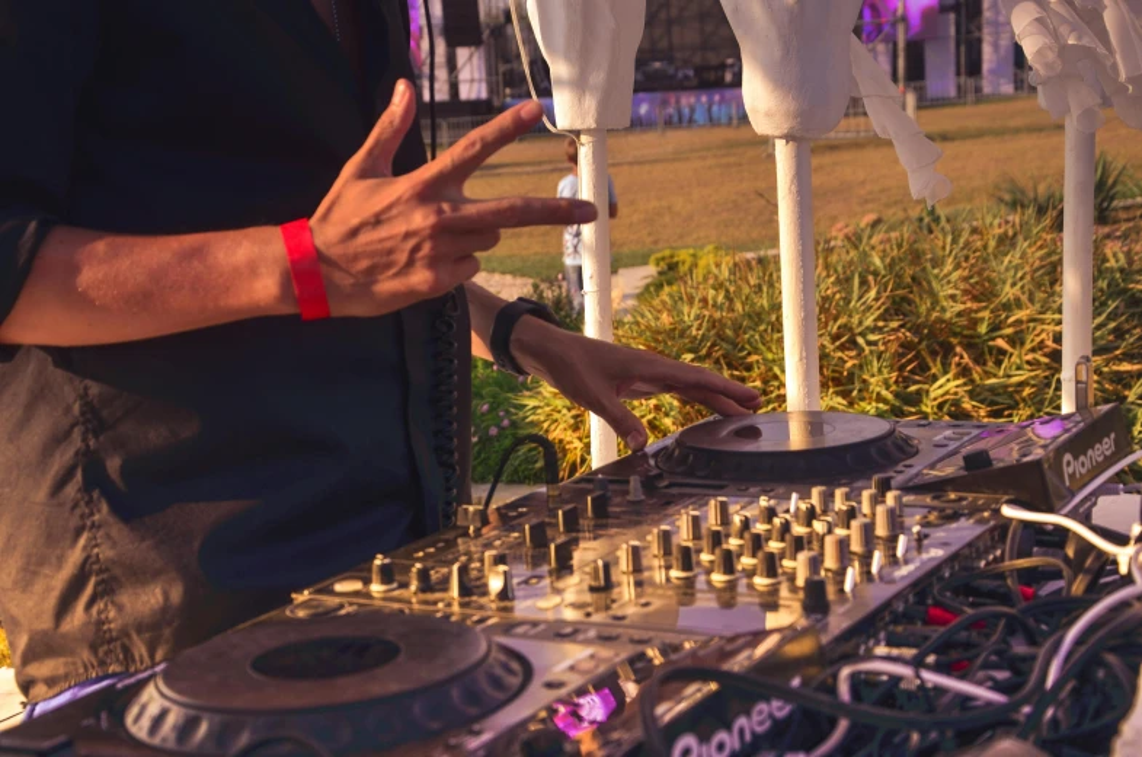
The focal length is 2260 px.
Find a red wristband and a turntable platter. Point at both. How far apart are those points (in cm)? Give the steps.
Red wristband: at (306, 270), depth: about 137.4 cm
Turntable platter: at (326, 686), depth: about 114.9 cm
Gap in the image plane: about 22.5 cm
Depth gap = 137.4 - 114.9 = 22.5 cm
Straight-line distance = sqrt(gap in the image plane^2 + depth gap^2) = sqrt(22.5^2 + 22.5^2) = 31.8 cm
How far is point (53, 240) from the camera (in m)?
1.432
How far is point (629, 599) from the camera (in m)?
1.304
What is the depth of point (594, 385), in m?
1.845
